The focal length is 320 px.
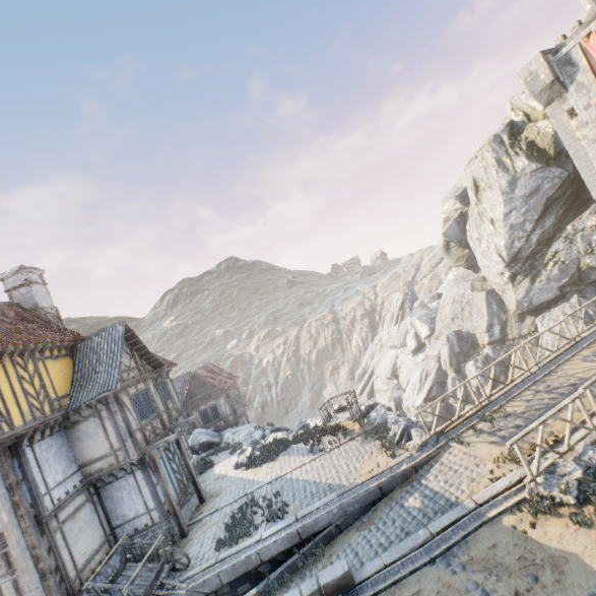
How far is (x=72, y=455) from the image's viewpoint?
13.8 metres

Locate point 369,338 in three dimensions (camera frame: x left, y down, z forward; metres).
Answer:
(-12.47, 7.03, 56.84)

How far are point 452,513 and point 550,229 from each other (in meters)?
23.5

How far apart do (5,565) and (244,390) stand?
50.7m

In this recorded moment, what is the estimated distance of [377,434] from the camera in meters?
15.3

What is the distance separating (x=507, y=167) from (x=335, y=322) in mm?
46864

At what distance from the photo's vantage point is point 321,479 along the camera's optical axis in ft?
45.1

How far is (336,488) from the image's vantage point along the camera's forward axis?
12.6m

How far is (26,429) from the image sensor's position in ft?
37.9

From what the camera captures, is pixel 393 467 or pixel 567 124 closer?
pixel 393 467

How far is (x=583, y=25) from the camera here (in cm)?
1703

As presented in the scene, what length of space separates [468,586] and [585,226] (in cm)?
2466

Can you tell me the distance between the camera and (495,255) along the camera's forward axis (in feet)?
89.0

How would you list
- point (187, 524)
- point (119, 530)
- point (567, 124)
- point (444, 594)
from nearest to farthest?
point (444, 594), point (119, 530), point (187, 524), point (567, 124)

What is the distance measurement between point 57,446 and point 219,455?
12.0 metres

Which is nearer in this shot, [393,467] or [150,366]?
[393,467]

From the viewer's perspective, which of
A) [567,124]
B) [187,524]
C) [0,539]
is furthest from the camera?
[567,124]

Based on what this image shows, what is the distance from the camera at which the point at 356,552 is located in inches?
403

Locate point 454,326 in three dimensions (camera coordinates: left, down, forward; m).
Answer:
(-16.72, 3.00, 34.58)

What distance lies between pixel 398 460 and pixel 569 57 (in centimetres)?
2394

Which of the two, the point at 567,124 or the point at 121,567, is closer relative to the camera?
the point at 121,567

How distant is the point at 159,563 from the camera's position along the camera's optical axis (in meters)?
11.5

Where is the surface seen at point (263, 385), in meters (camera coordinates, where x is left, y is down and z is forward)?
(6.22, 15.83, 59.80)
